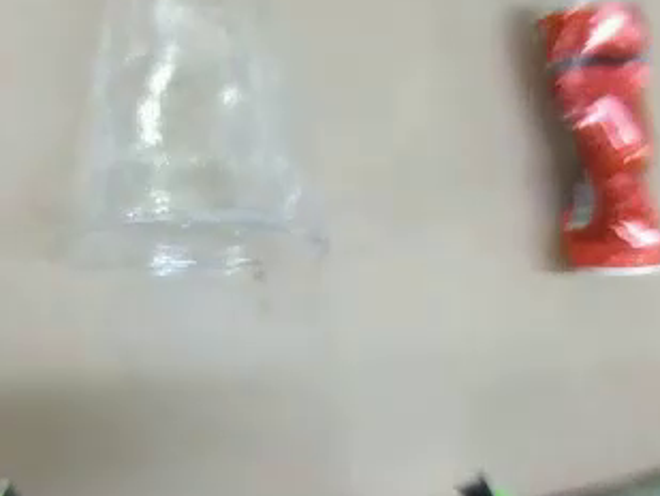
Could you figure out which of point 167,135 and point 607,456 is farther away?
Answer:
My answer is point 607,456.
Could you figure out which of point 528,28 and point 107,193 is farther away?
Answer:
My answer is point 528,28.
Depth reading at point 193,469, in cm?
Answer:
The depth is 29.6 cm.
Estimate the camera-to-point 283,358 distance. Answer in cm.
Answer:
I'd say 31.2 cm.
